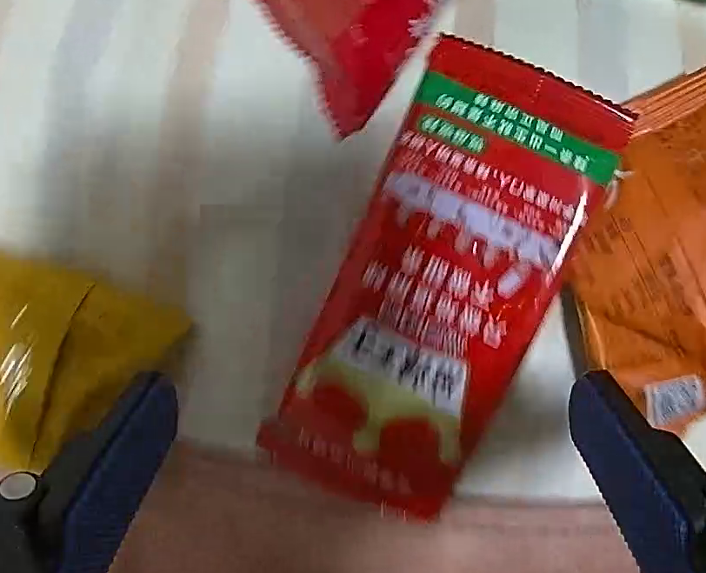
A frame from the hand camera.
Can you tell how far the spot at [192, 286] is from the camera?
About 139 millimetres.
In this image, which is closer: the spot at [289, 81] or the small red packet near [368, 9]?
The small red packet near [368, 9] is closer to the camera.
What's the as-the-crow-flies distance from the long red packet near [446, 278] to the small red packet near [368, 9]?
roughly 62 millimetres
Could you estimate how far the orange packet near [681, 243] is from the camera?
Looks like 117 millimetres.
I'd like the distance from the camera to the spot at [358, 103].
It's roughly 118 millimetres from the lens.
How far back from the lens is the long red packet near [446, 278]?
It's 117 millimetres away.
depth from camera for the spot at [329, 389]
Roughly 125 millimetres from the viewpoint.
